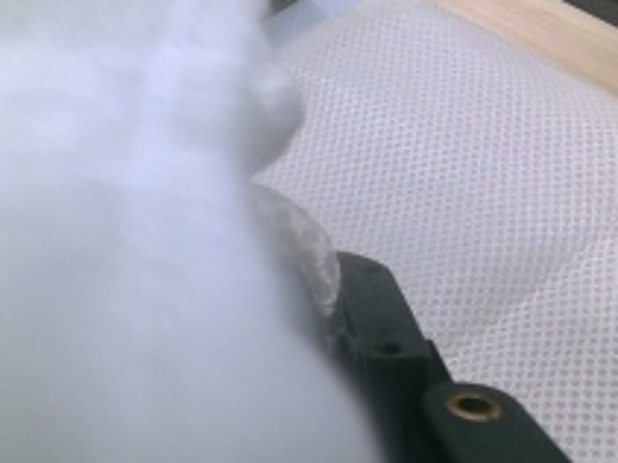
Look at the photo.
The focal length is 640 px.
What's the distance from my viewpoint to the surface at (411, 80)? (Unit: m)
0.309m from the camera.

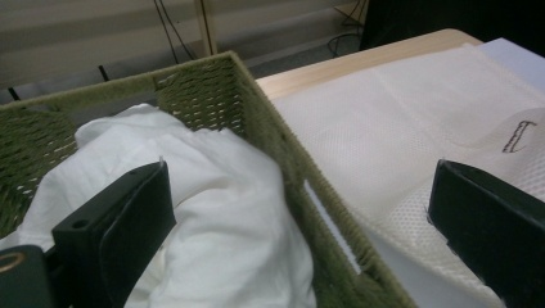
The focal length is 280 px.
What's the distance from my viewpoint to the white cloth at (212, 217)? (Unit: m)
0.196m from the camera.

